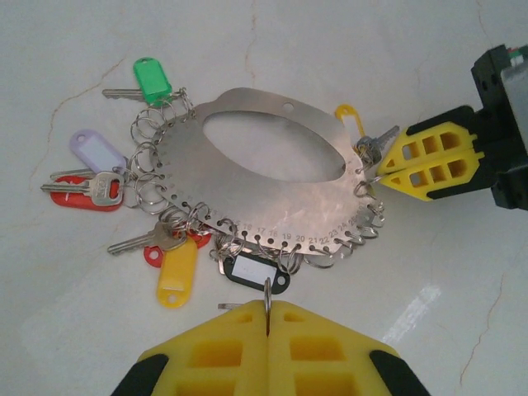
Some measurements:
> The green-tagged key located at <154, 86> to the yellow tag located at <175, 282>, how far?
Going straight from the green-tagged key located at <154, 86> to the yellow tag located at <175, 282> covers 15.0 cm.
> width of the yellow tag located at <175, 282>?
Side to side, the width of the yellow tag located at <175, 282> is about 2.1 cm.
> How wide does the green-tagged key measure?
The width of the green-tagged key is 2.1 cm.
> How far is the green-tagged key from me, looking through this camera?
The green-tagged key is at a depth of 25.1 cm.
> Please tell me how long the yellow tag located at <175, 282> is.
The true length of the yellow tag located at <175, 282>, not its pixel size, is 4.0 cm.
